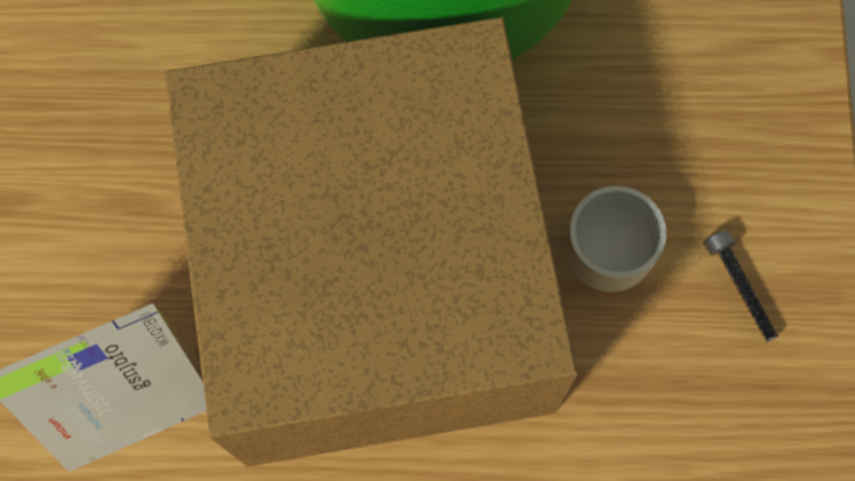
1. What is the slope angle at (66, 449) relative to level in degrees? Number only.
72
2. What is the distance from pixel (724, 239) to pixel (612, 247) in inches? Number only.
1.7
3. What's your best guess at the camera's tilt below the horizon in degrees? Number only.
74
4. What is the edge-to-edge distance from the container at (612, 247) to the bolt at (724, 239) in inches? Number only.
0.7
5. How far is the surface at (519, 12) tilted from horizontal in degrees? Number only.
85
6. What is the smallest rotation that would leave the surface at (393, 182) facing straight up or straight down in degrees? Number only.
0
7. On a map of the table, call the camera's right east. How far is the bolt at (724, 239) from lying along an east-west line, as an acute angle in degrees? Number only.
66
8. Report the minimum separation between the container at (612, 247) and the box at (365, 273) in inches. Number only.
0.6
